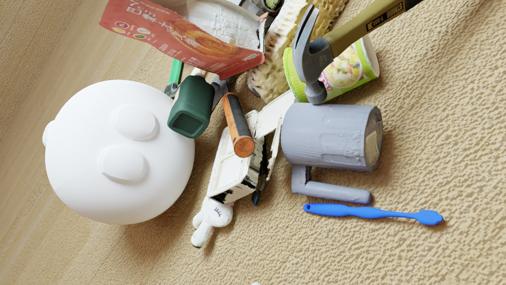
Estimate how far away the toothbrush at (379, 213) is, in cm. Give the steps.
Edge pixels: (303, 205), (443, 219)
True size across the line of sight ≈ 17.0 cm
Size in pixels = √((443 - 303)² + (219 - 205)²) = 141 px
Focal length ≈ 360 px
Depth = focal length · true size / size in pixels = 360 · 17.0 / 141 = 43.4 cm
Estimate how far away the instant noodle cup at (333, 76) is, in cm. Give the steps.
Edge pixels: (285, 77), (378, 62)
True size across the line of sight ≈ 13.2 cm
Size in pixels = √((378 - 285)² + (77 - 62)²) = 94 px
Depth = focal length · true size / size in pixels = 360 · 13.2 / 94 = 50.6 cm
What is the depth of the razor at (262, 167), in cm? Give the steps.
Edge pixels: (266, 138), (253, 203)
True size across the line of sight ≈ 10.8 cm
Size in pixels = √((266 - 253)² + (203 - 138)²) = 66 px
Depth = focal length · true size / size in pixels = 360 · 10.8 / 66 = 58.9 cm
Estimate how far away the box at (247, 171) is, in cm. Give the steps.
Edge pixels: (290, 90), (207, 196)
True size across the line of sight ≈ 20.5 cm
Size in pixels = √((290 - 207)² + (196 - 90)²) = 135 px
Depth = focal length · true size / size in pixels = 360 · 20.5 / 135 = 54.7 cm
